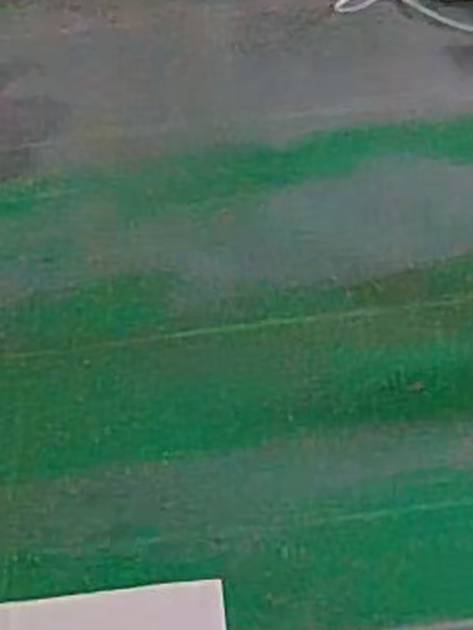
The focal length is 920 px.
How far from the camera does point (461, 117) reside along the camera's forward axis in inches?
35.99

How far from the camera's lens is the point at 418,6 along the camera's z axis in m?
1.054

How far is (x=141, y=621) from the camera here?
0.648 metres

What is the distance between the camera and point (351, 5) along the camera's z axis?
1.050 meters

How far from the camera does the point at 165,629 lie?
64.5 cm

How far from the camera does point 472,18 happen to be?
1048mm

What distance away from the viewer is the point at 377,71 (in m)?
0.975

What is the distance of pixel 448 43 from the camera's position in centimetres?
101.3

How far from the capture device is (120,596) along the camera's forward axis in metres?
0.661
